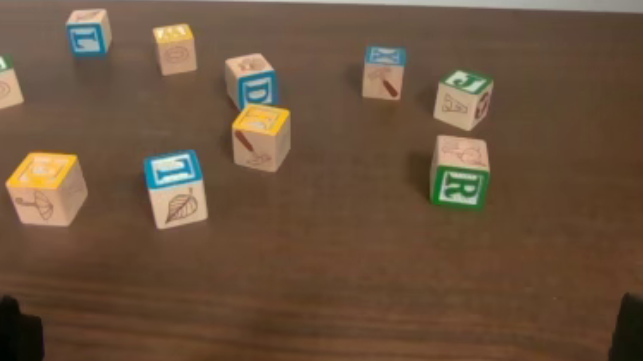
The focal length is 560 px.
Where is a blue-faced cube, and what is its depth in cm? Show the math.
Location: (86, 24)
Edge pixels: (88, 11), (88, 55)
Size in the image = 55 - 11 = 44 px
Real size: about 3.9 cm
Distance from the camera = focal length * real size / size in the image = 560 * 3.9 / 44 = 49.6 cm
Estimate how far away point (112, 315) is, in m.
0.274
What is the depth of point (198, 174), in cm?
31.6
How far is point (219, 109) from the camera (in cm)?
43.1
